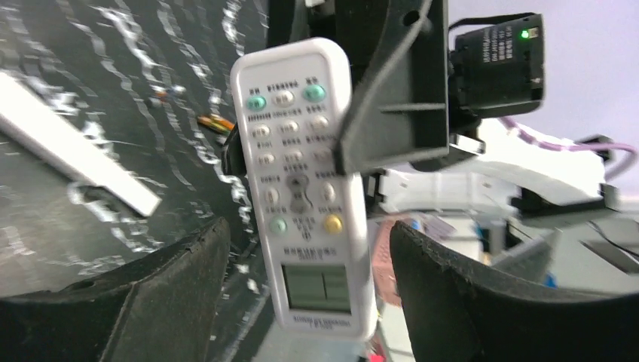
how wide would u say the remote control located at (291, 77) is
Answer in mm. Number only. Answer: 47
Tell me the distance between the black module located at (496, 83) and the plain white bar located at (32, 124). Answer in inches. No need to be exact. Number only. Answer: 13
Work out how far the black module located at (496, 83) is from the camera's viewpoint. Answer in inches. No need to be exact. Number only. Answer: 8
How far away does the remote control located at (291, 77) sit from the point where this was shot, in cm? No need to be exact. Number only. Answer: 12
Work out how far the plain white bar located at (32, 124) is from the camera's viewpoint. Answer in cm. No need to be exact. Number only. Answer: 23
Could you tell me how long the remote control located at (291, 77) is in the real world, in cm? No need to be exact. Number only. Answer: 12
